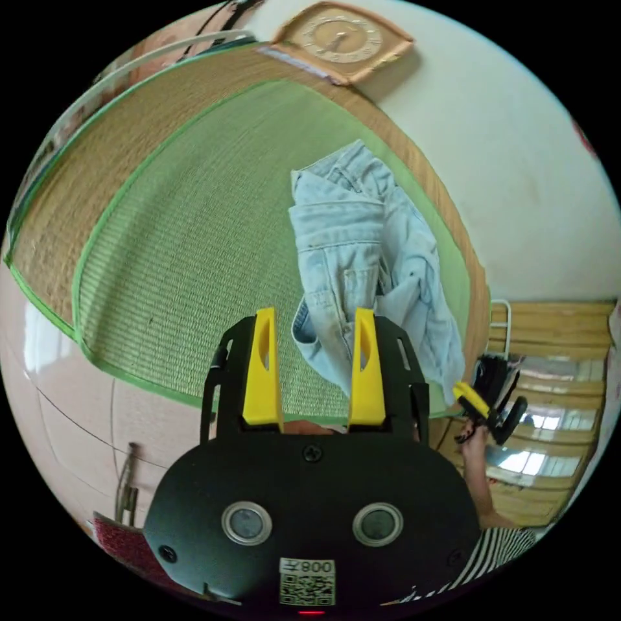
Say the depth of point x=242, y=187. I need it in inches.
9 inches

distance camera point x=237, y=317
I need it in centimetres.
22 centimetres

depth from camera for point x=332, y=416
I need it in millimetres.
294 millimetres

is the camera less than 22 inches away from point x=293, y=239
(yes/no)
yes

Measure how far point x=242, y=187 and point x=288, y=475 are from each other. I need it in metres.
0.32 metres

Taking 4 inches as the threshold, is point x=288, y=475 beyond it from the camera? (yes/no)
no

